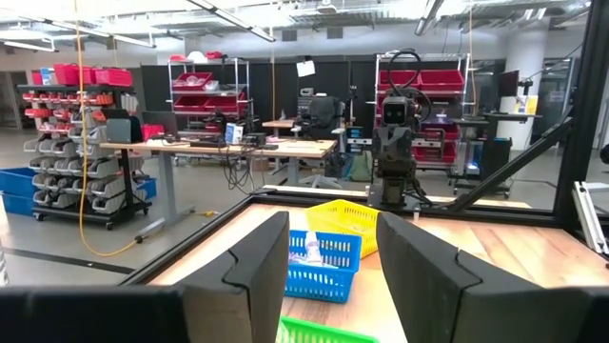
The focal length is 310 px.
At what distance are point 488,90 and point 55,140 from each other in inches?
202.60

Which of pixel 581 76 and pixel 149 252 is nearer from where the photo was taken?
pixel 581 76

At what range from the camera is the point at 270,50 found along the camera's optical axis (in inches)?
199.87

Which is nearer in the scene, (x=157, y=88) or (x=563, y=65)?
(x=563, y=65)

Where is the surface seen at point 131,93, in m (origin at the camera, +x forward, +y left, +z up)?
(2.751, 1.575, 0.724)

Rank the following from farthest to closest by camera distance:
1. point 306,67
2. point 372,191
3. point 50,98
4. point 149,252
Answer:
point 306,67
point 50,98
point 149,252
point 372,191

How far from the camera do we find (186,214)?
3093 mm

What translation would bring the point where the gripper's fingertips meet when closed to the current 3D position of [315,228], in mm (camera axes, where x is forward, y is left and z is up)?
(484, -6, -84)

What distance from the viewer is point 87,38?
5104mm

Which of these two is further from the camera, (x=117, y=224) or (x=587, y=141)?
(x=117, y=224)

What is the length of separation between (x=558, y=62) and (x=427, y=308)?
17.902 ft

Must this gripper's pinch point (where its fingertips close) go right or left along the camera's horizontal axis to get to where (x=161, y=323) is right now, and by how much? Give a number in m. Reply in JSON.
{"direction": "left", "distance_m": 0.027}

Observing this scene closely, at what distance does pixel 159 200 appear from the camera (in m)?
3.294

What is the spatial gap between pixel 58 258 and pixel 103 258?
0.330 metres

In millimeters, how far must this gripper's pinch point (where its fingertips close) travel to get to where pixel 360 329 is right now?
311

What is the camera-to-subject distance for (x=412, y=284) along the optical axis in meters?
0.078

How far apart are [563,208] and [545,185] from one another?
4.131 meters

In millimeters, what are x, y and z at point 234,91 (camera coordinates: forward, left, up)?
(4904, 1153, 1312)

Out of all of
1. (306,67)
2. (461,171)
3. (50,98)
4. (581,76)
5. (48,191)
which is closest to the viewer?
(581,76)

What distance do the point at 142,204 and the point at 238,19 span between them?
3238mm

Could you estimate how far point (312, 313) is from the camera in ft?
1.291

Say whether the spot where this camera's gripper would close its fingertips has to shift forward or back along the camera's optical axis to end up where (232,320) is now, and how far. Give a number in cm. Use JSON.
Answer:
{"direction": "back", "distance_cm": 5.8}

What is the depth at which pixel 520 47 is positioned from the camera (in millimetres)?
4309

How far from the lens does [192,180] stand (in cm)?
425.9

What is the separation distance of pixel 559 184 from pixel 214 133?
252.1 centimetres

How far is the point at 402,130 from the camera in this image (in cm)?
55.6

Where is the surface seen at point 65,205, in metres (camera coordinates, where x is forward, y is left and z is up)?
(2.889, 2.290, -0.293)
